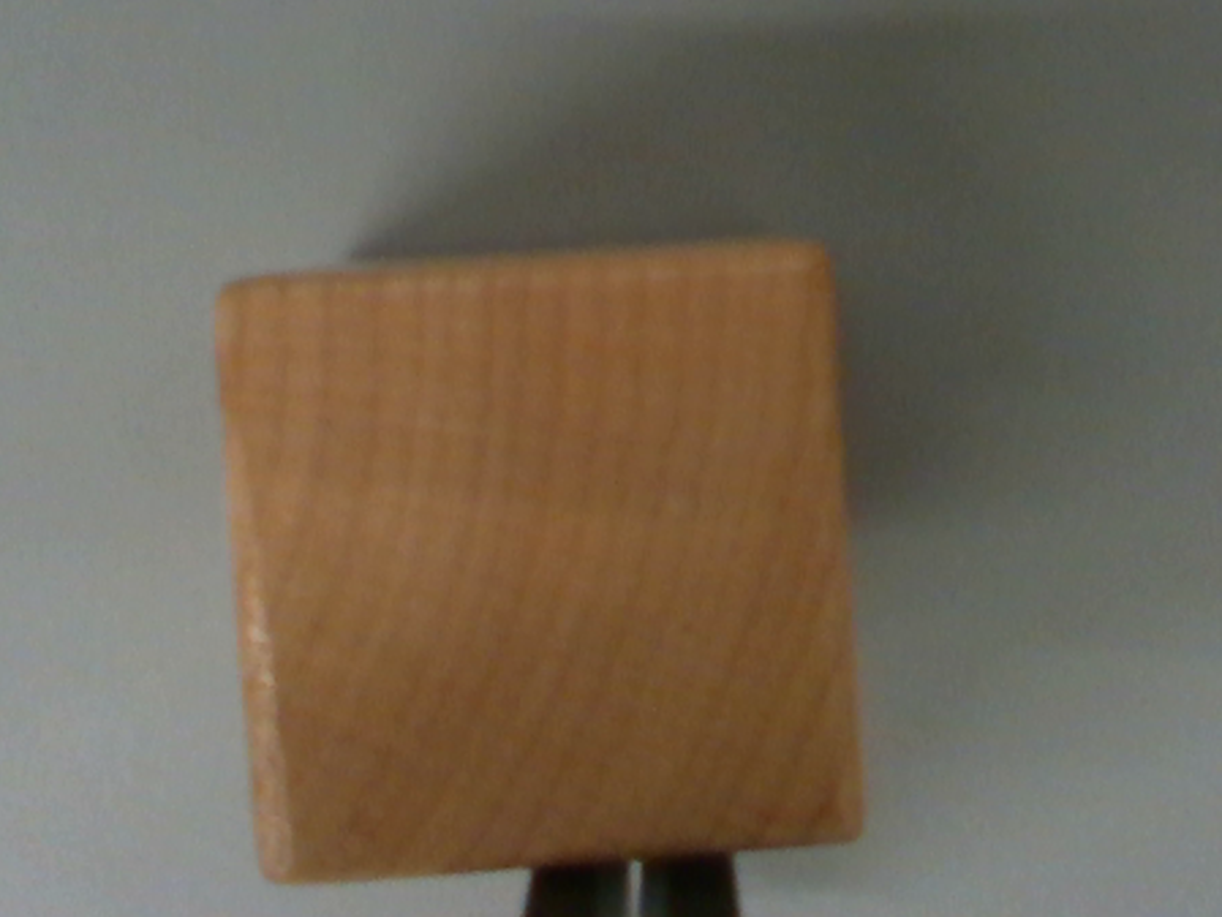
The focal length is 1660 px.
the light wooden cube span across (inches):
1.7
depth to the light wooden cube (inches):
4.6
